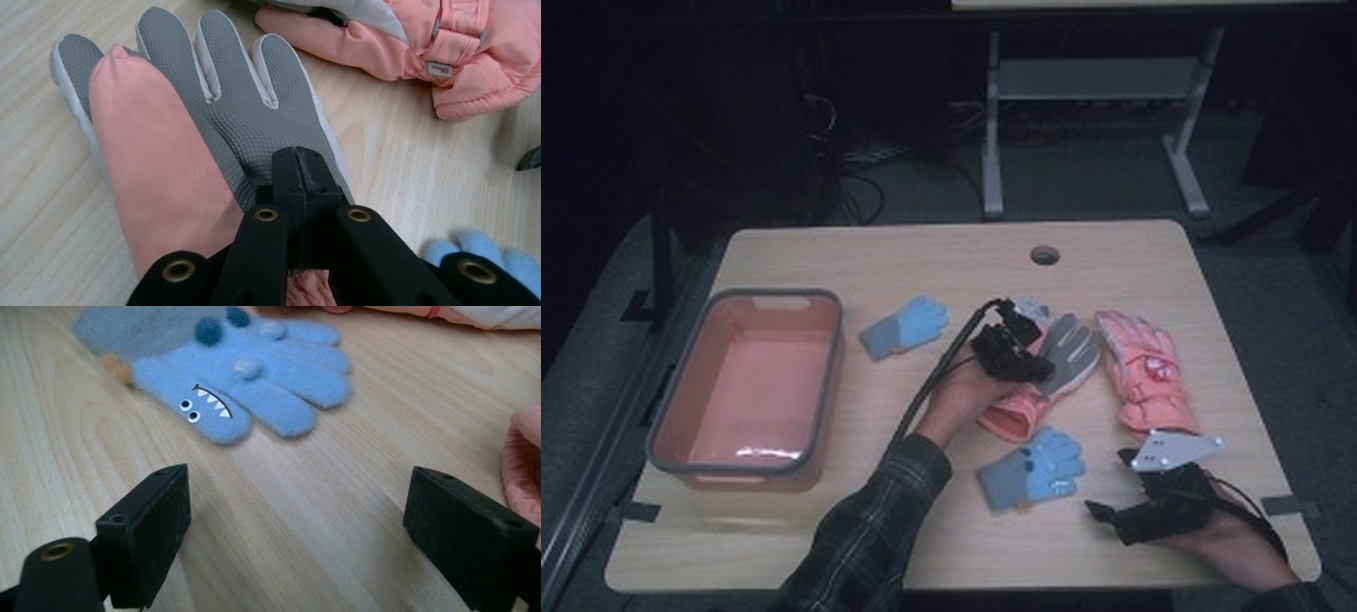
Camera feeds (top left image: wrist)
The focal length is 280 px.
Euclidean distance the point at x=423, y=135 to the point at x=472, y=131 (inches): 1.4
the point at x=423, y=135 depth (from camera) (inches): 6.6
the point at x=504, y=242 depth (from camera) (inches): 5.7
farther item, the point at x=295, y=185 vs the point at x=472, y=131: point at x=472, y=131
the point at x=319, y=188 or the point at x=400, y=229 farther away: point at x=400, y=229
the point at x=25, y=127 depth value (inches): 5.6
